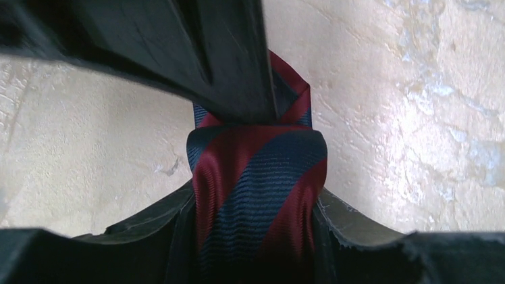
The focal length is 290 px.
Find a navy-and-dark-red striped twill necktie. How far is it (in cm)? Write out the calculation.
Pixel: (258, 165)
Edge pixels: (191, 168), (326, 166)
Size in pixels = √((326 − 191)² + (168 − 166)²) = 135 px
Real size ≈ 5.3 cm
Distance = focal length × real size / size in pixels = 290 × 5.3 / 135 = 11.4 cm
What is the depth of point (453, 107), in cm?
16.0
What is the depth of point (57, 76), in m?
0.177
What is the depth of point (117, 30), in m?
0.087
